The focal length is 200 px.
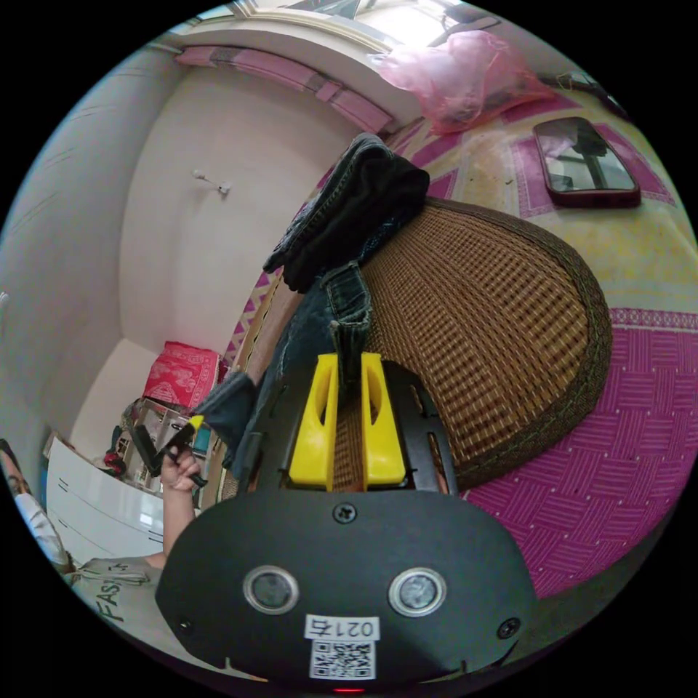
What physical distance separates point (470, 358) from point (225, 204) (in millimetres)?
2225

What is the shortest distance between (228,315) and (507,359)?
8.931ft

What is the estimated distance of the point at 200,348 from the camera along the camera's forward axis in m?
2.595

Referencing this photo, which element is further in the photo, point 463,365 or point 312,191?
point 312,191

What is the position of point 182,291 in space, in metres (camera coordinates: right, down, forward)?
(-1.998, -0.758, 1.925)

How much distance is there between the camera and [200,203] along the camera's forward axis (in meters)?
1.306

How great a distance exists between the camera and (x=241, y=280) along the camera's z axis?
198.1cm

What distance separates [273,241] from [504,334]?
209.0cm

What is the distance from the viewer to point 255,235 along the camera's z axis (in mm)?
1665

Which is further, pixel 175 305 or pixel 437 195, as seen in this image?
pixel 175 305

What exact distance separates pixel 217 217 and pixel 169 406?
2.485 m

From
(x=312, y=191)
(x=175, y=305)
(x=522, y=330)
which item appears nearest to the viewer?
(x=522, y=330)

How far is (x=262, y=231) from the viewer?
164.7 centimetres

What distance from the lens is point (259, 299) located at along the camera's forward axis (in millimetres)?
2159

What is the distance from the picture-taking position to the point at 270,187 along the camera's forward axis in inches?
53.78

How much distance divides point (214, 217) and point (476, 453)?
2.352 m

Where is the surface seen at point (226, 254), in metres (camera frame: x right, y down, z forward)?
(-1.257, -1.029, 1.754)

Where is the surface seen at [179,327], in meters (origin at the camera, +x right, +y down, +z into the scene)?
(-2.351, -0.385, 2.275)

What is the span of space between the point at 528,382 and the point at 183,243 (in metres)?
2.605

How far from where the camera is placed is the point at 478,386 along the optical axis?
0.500 ft

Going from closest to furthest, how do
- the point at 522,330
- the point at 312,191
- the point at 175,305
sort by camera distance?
1. the point at 522,330
2. the point at 312,191
3. the point at 175,305

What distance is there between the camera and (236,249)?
5.675 feet

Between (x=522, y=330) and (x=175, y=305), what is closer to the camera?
(x=522, y=330)
